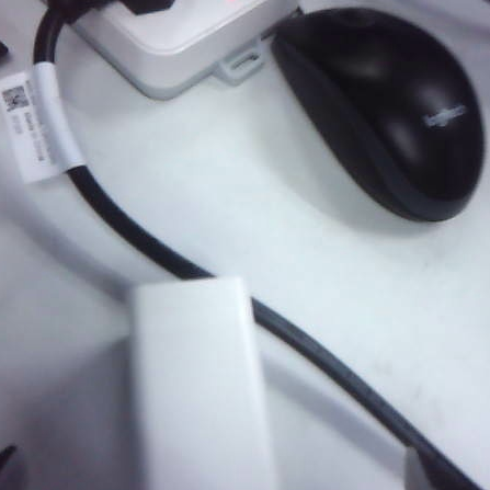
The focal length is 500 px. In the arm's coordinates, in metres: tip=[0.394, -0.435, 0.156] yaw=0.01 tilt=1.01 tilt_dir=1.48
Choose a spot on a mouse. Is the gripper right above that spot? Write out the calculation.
Mouse: at (384, 105)
Where the gripper would land: (195, 480)
Gap right in the image ≈ 0.056 m
Gap up in the image ≈ 0.122 m
Image right, in the arm's axes = (cos(yaw), sin(yaw)) = (cos(0.01), sin(0.01)) = (1.000, 0.010)
Image up, in the arm's axes = (-sin(yaw), cos(yaw)) = (-0.010, 1.000)
Move = gap right × image right + gap up × image up = 0.056 × (1.000, 0.010) + 0.122 × (-0.010, 1.000) = (0.055, 0.123) m
New position = tip + move = (0.394, -0.435) + (0.055, 0.123) = (0.449, -0.312) m
Length of the move = √(0.055² + 0.123²) = 0.135 m
Lined up (within 0.02 m)? 0.135 ≥ 0.02, so no
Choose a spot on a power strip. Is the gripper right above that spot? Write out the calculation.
Power strip: at (174, 35)
Where the gripper would land: (195, 480)
Gap right in the image ≈ -0.021 m
Gap up in the image ≈ 0.144 m
Image right, in the arm's axes = (cos(yaw), sin(yaw)) = (cos(0.01), sin(0.01)) = (1.000, 0.010)
Image up, in the arm's axes = (-sin(yaw), cos(yaw)) = (-0.010, 1.000)
Move = gap right × image right + gap up × image up = -0.021 × (1.000, 0.010) + 0.144 × (-0.010, 1.000) = (-0.022, 0.144) m
New position = tip + move = (0.394, -0.435) + (-0.022, 0.144) = (0.372, -0.291) m
Length of the move = √((-0.022)² + 0.144²) = 0.146 m
Lined up (within 0.02 m)? 0.146 ≥ 0.02, so no
